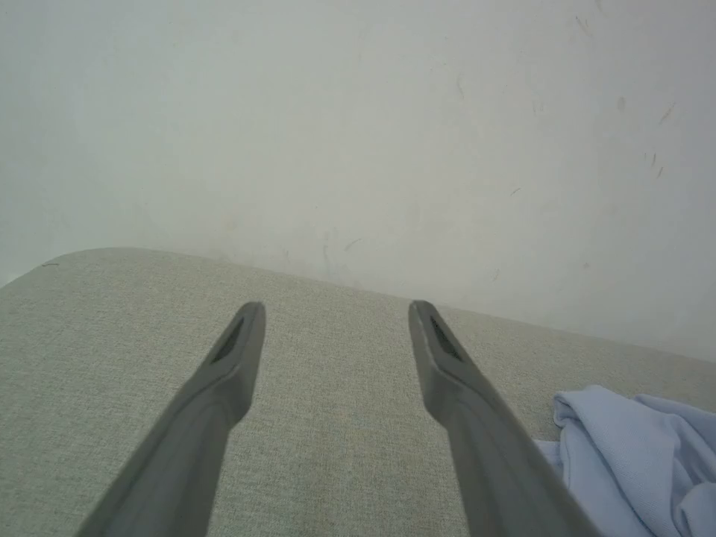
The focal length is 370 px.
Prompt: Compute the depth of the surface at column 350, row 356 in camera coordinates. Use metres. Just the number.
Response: 0.300

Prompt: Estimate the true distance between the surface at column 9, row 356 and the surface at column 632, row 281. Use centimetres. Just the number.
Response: 73.4

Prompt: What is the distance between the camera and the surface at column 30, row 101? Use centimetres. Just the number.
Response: 43.3

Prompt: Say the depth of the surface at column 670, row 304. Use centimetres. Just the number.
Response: 58.3

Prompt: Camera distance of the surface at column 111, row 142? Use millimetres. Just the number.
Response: 464

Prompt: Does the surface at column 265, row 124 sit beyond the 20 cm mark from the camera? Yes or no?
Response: yes

